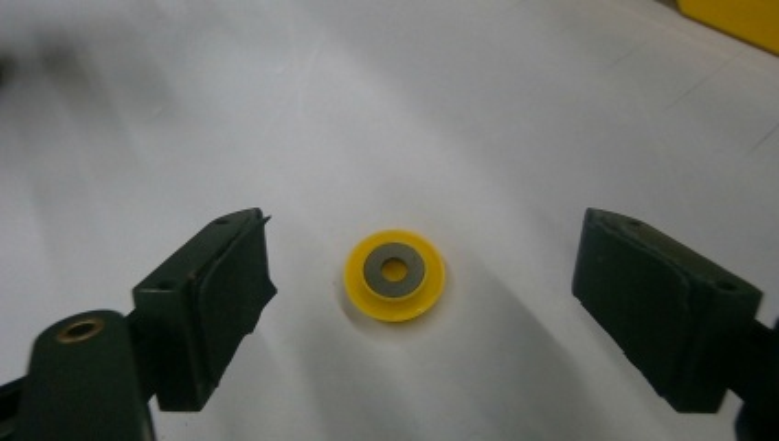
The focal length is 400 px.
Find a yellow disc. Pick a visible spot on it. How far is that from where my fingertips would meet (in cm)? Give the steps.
Where the fingertips would meet: at (420, 243), depth: about 11.2 cm
Yellow disc: at (401, 307), depth: about 11.1 cm
Ahead = object depth - fingertip depth = 11.1 - 11.2 = -0.1 cm
Right of the fingertips: about -0.5 cm
Down from the fingertips: about 1.8 cm
Straight-line distance = sqrt(ahead^2 + right^2 + down^2) = sqrt((-0.1)^2 + (-0.5)^2 + 1.8^2) = 1.9 cm
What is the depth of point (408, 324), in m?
0.114
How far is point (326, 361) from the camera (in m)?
0.110
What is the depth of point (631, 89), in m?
0.163
